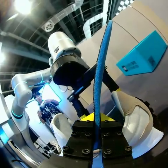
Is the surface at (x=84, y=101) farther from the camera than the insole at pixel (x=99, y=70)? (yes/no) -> Yes
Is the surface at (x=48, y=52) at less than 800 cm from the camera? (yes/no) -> Yes
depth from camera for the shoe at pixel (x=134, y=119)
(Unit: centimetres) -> Approx. 6.8 cm
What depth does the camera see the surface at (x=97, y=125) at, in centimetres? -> Approx. 8.4 cm
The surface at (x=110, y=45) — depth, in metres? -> Approx. 1.573 m
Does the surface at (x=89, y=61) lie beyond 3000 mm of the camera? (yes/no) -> No
